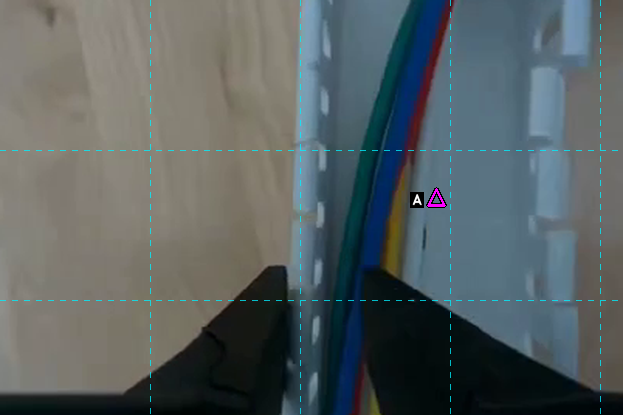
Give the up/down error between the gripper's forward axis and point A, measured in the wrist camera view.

1.5 centimetres up

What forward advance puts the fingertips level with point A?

1.7 centimetres

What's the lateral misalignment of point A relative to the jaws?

2.6 centimetres right

